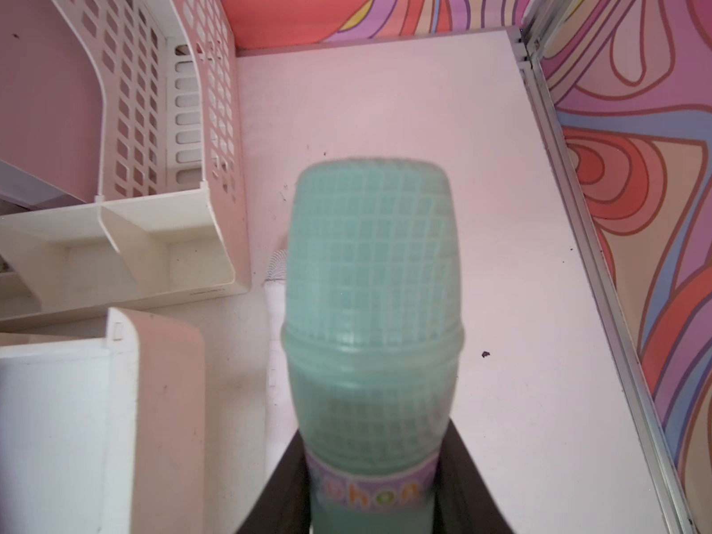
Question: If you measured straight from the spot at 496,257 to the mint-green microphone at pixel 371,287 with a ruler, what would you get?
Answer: Around 30.6 centimeters.

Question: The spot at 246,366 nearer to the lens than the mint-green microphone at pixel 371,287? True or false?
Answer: False.

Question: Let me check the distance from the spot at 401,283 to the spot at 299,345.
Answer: Around 2.6 centimeters.

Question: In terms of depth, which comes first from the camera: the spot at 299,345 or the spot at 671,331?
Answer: The spot at 299,345.

